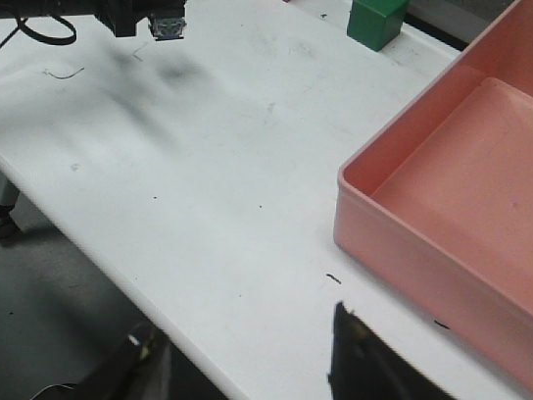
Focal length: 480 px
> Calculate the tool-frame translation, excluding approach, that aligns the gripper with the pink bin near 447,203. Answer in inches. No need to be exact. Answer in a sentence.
Move the gripper 8 inches to the right and 3 inches down.
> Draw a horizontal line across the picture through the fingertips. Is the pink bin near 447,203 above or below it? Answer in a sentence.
In the picture, the pink bin near 447,203 is above the fingertips.
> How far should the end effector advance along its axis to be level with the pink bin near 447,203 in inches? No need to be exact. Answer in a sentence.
Moving straight along its axis, the tool tip reaches the level of the pink bin near 447,203 after 14 inches.
